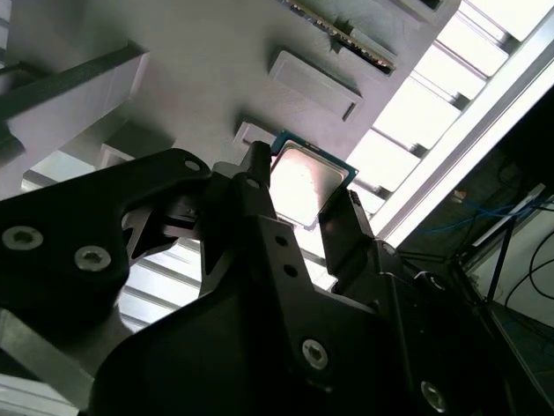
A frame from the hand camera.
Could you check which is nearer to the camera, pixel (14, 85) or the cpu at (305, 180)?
The cpu at (305, 180)
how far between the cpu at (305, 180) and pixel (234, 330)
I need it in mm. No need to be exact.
~89 mm
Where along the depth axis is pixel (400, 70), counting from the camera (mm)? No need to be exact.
~209 mm
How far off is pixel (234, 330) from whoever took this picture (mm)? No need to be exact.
~69 mm
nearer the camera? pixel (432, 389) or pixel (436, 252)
Pixel (432, 389)
